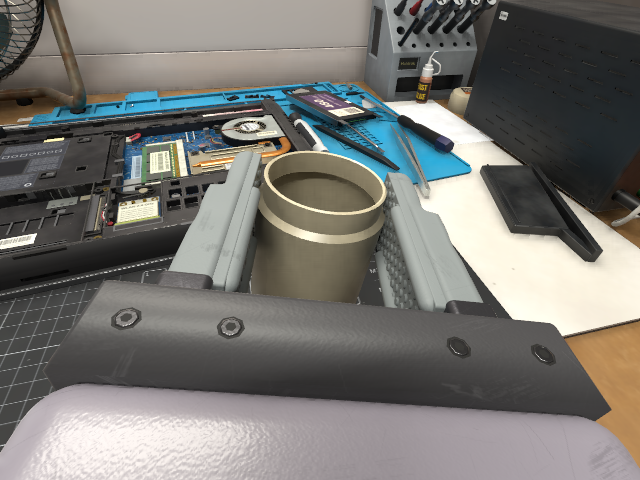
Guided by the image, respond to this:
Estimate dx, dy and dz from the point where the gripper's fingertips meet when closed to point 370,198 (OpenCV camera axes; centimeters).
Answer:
(2.3, 0.3, 0.2)

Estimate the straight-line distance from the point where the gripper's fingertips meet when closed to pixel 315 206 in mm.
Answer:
23

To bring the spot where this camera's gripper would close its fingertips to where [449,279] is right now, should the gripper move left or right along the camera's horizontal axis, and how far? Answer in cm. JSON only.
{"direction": "right", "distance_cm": 3.6}

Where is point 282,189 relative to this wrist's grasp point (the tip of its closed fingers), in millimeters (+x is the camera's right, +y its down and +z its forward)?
(-18, -2, 8)

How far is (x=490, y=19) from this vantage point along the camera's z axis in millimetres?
485

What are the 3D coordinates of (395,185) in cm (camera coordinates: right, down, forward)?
(3.0, -2.2, 13.7)

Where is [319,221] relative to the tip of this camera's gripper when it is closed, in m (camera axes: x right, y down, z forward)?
(-0.001, 0.015, -0.034)

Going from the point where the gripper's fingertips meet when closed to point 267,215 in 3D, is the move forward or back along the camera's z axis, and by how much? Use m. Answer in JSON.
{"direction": "back", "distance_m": 0.025}

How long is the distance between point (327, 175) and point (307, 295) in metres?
0.059

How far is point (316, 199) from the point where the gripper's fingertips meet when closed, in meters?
0.019

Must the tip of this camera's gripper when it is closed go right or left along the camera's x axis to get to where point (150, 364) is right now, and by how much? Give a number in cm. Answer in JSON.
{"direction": "left", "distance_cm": 2.7}

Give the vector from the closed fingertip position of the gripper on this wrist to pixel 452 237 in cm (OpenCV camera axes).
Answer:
(10.7, 2.0, 12.3)

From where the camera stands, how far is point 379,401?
5.7 centimetres

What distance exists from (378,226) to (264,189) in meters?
0.046

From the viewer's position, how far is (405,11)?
46.9cm

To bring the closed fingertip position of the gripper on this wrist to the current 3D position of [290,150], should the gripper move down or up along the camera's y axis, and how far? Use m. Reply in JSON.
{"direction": "up", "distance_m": 0.066}

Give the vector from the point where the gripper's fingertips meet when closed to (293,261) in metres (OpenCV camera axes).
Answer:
(-0.010, 0.030, -0.023)

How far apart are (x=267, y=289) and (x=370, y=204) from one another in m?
0.060

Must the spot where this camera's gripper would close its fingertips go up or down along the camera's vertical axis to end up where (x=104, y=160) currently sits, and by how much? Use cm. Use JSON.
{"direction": "up", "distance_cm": 4.7}

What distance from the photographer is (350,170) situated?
6.08 inches
